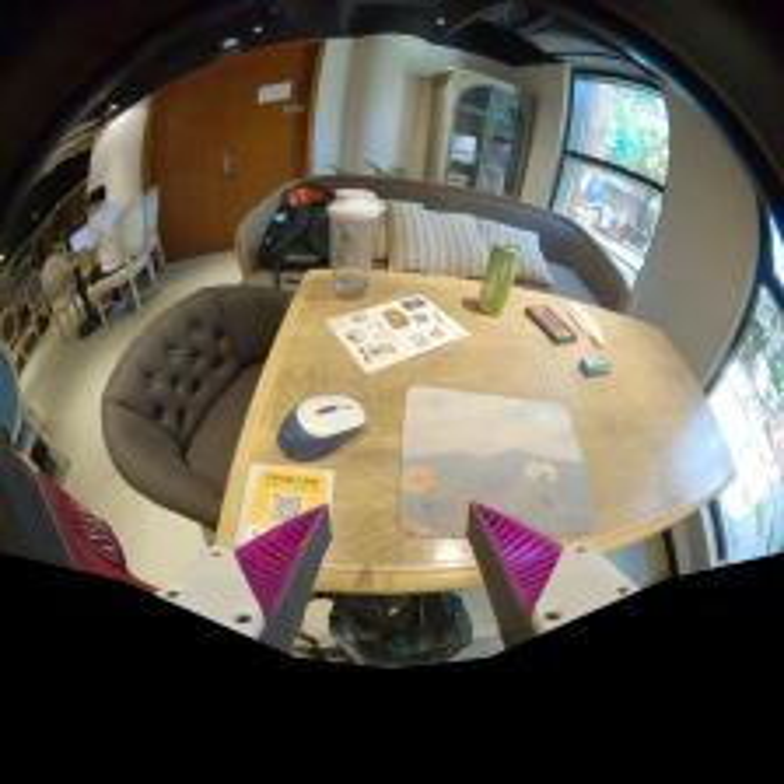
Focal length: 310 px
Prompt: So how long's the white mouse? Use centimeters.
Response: 11

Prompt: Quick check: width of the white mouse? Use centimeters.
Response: 6

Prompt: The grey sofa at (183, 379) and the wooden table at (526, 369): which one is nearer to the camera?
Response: wooden table

